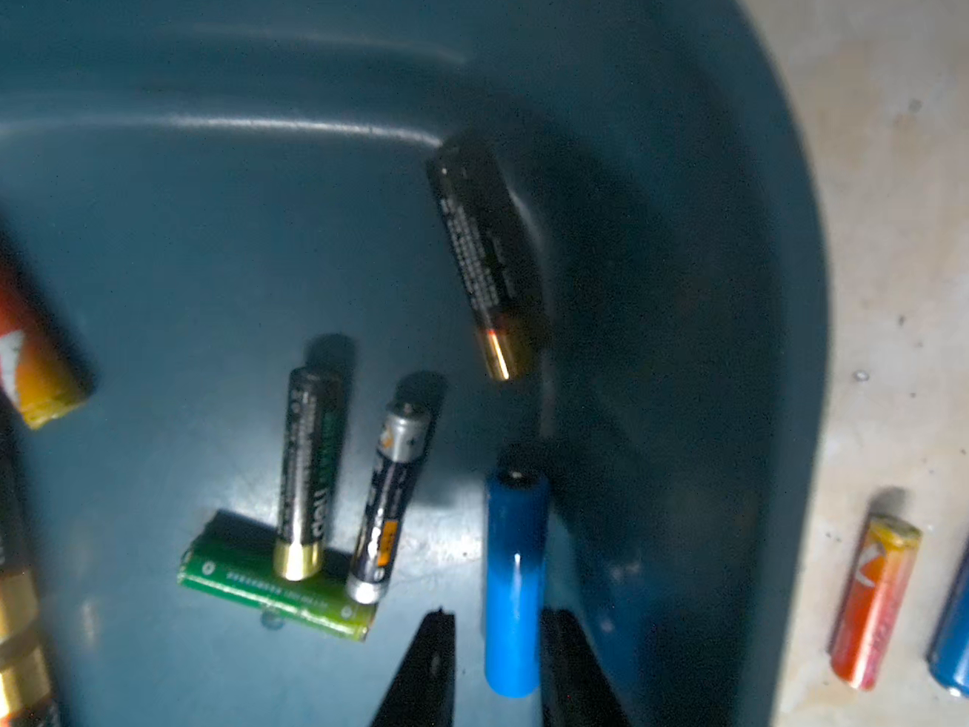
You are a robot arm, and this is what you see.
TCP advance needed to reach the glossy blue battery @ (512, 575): 1.6 centimeters
